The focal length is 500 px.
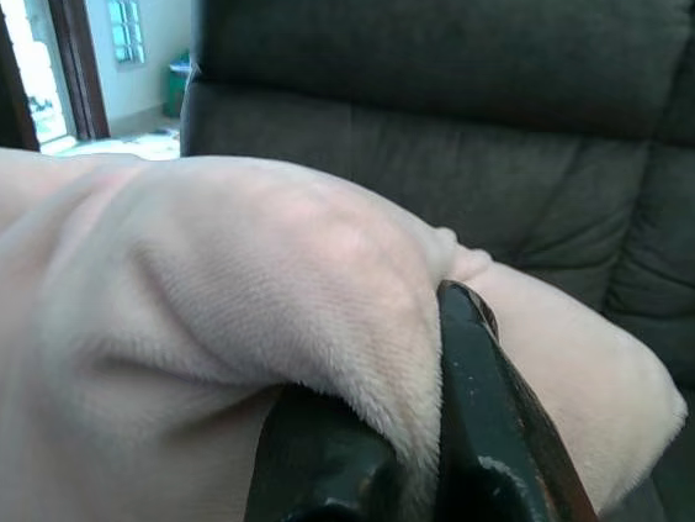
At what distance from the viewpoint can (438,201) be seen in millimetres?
695

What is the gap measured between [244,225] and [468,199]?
65.8 centimetres

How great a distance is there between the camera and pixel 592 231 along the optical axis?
69.4 centimetres

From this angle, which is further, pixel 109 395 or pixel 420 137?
pixel 420 137

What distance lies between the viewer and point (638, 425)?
0.313ft

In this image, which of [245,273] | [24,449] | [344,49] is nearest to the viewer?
[245,273]

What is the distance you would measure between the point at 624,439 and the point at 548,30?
0.65 meters

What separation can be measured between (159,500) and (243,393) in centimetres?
2.7

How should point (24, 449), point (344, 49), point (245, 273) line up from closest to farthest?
1. point (245, 273)
2. point (24, 449)
3. point (344, 49)

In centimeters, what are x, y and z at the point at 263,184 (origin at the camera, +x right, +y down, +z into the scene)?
(-1.2, -1.1, 6.9)

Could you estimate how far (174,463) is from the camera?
7.5 centimetres

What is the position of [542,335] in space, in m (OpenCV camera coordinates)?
(0.039, 0.015, 0.099)

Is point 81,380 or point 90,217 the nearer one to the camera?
point 81,380

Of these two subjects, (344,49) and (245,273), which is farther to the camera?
(344,49)

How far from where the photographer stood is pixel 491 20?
2.044ft

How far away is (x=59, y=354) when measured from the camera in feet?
0.24

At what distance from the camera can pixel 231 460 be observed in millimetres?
75

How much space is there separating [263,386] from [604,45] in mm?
705

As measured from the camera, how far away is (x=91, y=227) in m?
0.09

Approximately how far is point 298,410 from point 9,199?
9.8 centimetres

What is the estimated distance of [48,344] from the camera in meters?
0.08

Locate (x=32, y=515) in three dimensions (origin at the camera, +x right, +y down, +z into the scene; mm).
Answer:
(-55, 44, 86)
